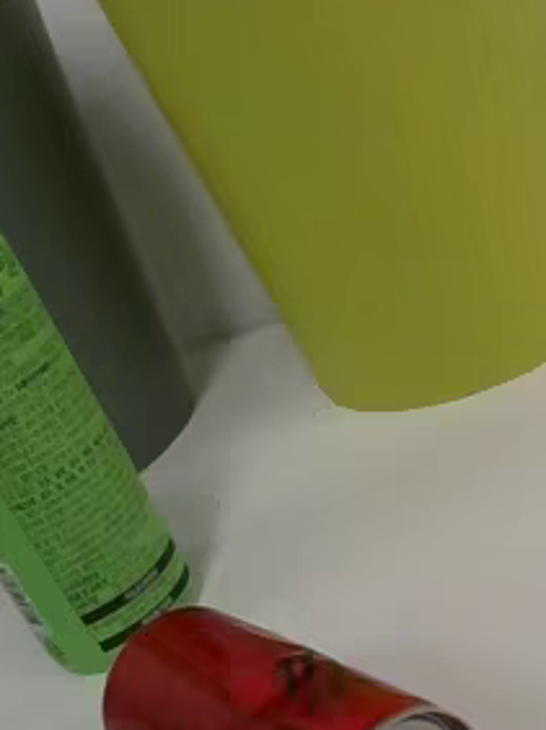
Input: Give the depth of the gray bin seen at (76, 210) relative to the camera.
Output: 19.8 in
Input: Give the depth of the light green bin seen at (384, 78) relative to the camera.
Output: 15.5 in
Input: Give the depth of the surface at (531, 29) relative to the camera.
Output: 16.1 in
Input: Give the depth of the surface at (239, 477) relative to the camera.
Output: 18.8 in
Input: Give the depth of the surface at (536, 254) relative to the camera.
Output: 17.1 in
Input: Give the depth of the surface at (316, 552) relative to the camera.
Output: 15.3 in
